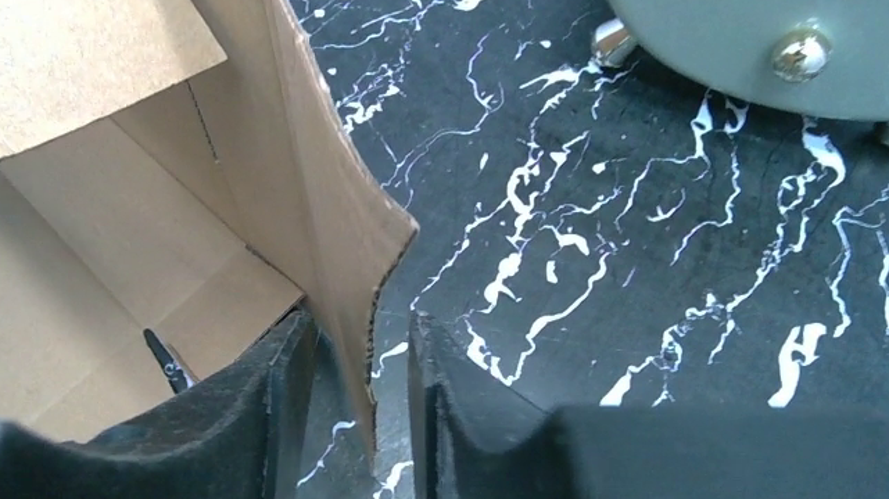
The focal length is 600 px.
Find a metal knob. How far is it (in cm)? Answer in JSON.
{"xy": [800, 53], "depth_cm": 26.2}
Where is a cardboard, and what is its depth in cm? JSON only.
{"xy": [99, 61], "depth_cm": 12.2}
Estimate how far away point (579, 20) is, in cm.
36.0
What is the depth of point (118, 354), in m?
0.260
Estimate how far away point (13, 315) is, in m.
0.269
